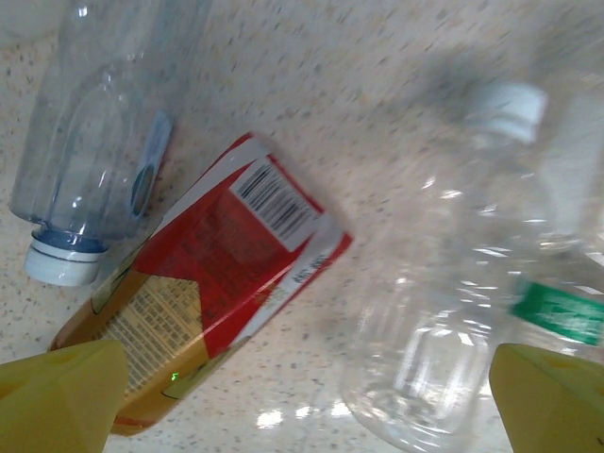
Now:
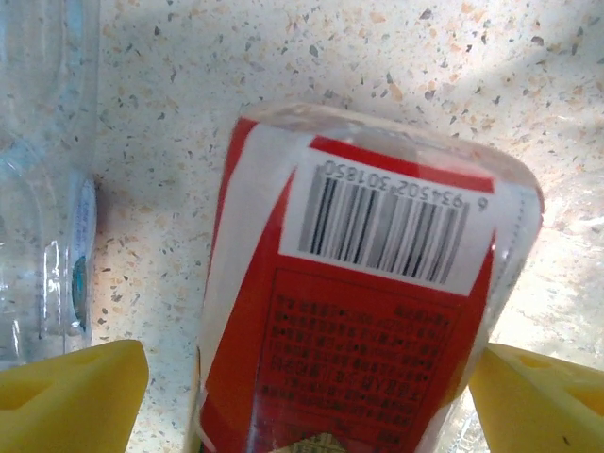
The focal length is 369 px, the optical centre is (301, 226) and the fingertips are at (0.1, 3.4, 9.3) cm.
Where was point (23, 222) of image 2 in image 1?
[115, 138]
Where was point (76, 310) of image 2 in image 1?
[131, 202]
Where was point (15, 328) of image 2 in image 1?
[85, 209]
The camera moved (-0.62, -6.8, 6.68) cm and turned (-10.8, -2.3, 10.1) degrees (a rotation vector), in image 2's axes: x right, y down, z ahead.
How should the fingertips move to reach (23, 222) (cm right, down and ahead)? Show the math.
Match in image 1: (115, 138)
Lens distortion: small
With the camera's turn undone = (115, 138) rotated by (10.8, 2.3, -10.1) degrees = (104, 98)
Disparity in y = 98 - 222 = -124 px
Pixels from centre = 98 - 226 = -128 px
Depth = (focal length * move down - pixels from centre * move ahead) / disparity = (369 * (-6.8) - (-128) * 6.68) / (-124) = (-2509.2 - (-855.04)) / (-124) = -1654.16 / (-124) = 13.3 cm
Right of the camera ~ -10.2 cm
Down from the camera ~ -0.1 cm
From the fingertips = (right, down, depth) - fingertips = (-10.2, -0.1, 13.3) - (0.1, 3.4, 9.3) = (-10.3, -3.5, 4.0) cm
Between the fingers? no
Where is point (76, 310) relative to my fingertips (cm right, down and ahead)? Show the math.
Match in image 1: (131, 202)
Lens distortion: small
With the camera's turn undone = (131, 202) rotated by (10.8, 2.3, -10.1) degrees = (137, 161)
Disparity in y = 161 - 310 = -149 px
Pixels from centre = 161 - 226 = -65 px
Depth = (focal length * move down - pixels from centre * move ahead) / disparity = (369 * (-6.8) - (-65) * 6.68) / (-149) = (-2509.2 - (-434.2)) / (-149) = -2075 / (-149) = 13.9 cm
Right of the camera ~ -8.6 cm
Down from the camera ~ 3.2 cm
From the fingertips = (right, down, depth) - fingertips = (-8.6, 3.2, 13.9) - (0.1, 3.4, 9.3) = (-8.7, -0.2, 4.6) cm
Between the fingers? no
